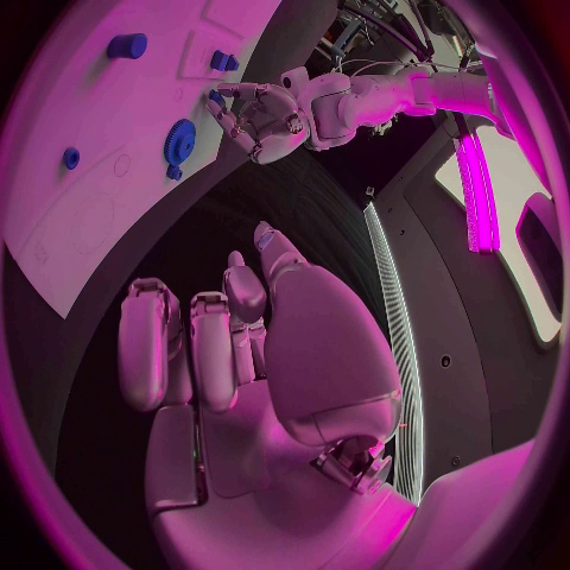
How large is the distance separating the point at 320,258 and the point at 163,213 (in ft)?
3.585

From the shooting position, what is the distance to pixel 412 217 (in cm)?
182.3

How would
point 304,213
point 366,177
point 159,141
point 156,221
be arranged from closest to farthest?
point 159,141 < point 156,221 < point 304,213 < point 366,177

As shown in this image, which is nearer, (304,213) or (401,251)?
(304,213)

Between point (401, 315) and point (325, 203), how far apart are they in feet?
4.596

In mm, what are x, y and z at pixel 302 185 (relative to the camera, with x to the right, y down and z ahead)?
(224, -820, 1527)

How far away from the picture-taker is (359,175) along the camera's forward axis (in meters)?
2.634

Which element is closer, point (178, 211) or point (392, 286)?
point (178, 211)

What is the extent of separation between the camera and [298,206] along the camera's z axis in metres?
1.304

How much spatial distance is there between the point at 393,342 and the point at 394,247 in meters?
1.164

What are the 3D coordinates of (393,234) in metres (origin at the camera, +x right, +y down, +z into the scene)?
(1.782, -0.633, 2.102)

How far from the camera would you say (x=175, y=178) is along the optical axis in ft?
0.656

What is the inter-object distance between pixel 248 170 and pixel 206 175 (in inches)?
31.14

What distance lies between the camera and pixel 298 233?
44.94 inches

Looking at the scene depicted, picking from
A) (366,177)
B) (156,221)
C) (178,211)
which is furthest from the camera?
(366,177)

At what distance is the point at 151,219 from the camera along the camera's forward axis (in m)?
0.218

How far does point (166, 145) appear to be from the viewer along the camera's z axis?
0.156m

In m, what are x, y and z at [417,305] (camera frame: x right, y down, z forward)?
(1.542, 0.191, 1.404)

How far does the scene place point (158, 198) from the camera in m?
0.204

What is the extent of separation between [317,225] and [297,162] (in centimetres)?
86.1

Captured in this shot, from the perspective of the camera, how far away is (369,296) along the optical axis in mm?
1591

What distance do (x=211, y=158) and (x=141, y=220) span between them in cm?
20.4
